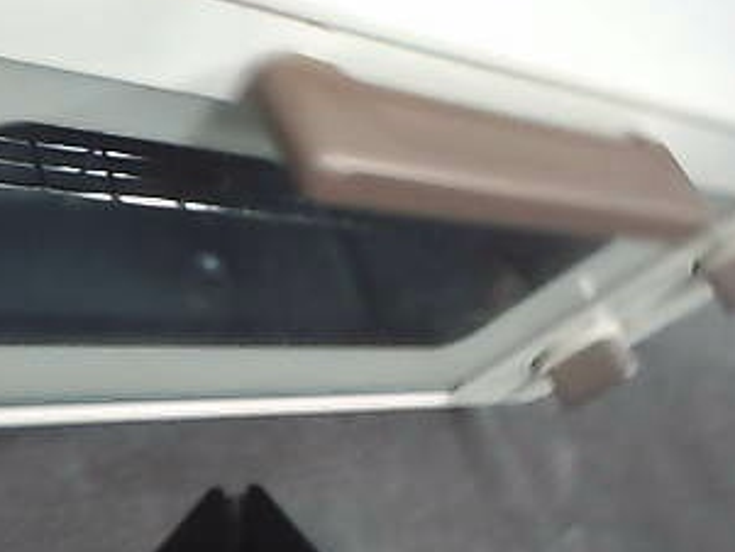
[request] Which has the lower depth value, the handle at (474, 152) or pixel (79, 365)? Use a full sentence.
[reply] Of the handle at (474, 152) and pixel (79, 365), the shallower in depth is the handle at (474, 152).
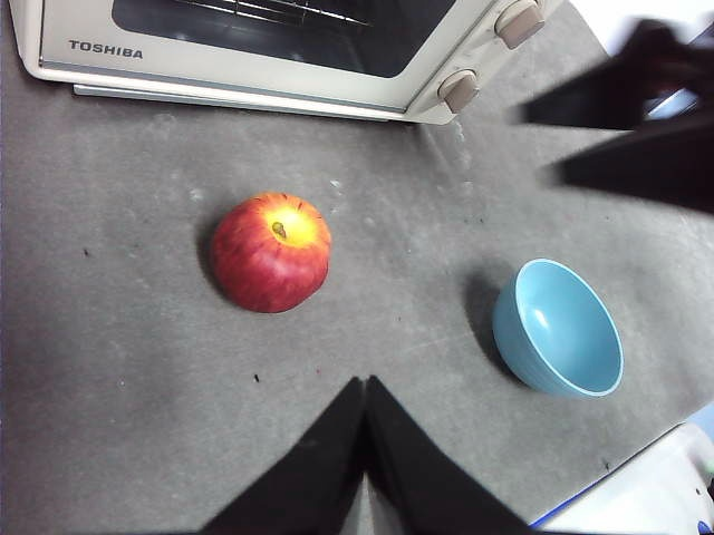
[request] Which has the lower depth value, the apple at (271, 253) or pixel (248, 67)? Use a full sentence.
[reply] Of the apple at (271, 253) and pixel (248, 67), the shallower in depth is the apple at (271, 253).
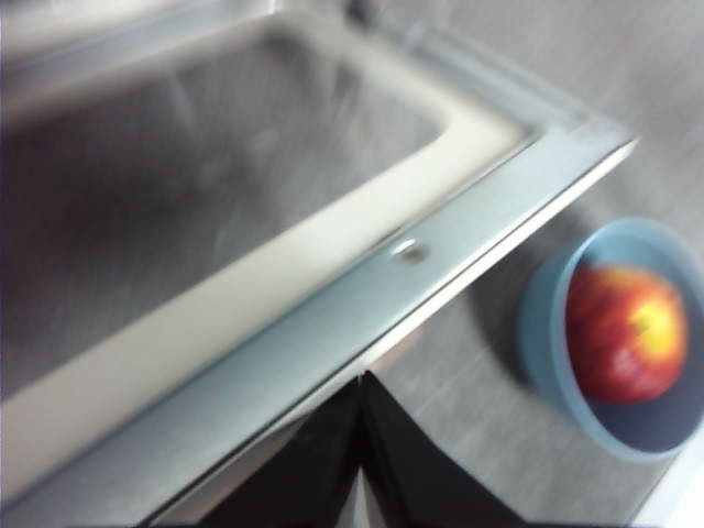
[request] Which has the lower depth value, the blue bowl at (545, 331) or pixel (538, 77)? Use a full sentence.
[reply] Of the blue bowl at (545, 331) and pixel (538, 77), the shallower in depth is the blue bowl at (545, 331).
